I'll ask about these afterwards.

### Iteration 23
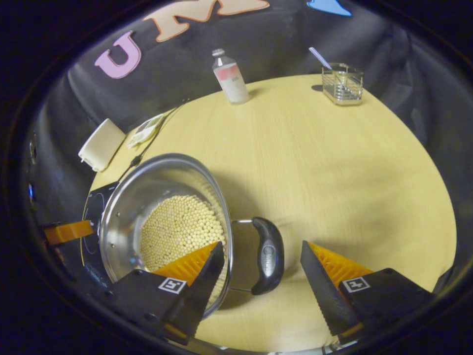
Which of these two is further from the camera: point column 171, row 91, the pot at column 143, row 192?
point column 171, row 91
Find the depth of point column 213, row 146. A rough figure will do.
~32 centimeters

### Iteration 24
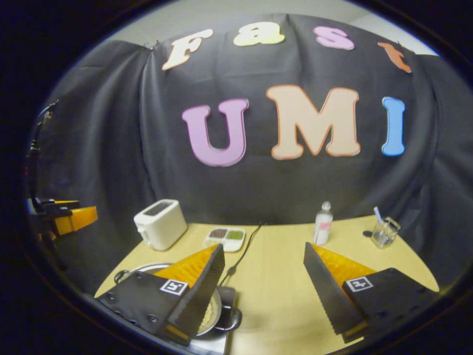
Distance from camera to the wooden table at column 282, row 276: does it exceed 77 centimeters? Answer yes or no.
no
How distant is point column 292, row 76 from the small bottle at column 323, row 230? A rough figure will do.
~67 centimeters
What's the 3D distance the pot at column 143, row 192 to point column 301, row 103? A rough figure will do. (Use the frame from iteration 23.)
~39 centimeters
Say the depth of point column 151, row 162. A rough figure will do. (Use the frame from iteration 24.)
~75 centimeters
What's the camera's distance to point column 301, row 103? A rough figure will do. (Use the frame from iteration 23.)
~32 centimeters
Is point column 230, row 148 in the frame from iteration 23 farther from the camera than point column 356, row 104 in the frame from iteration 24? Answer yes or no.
no
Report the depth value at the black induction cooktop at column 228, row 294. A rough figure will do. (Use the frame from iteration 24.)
~29 centimeters
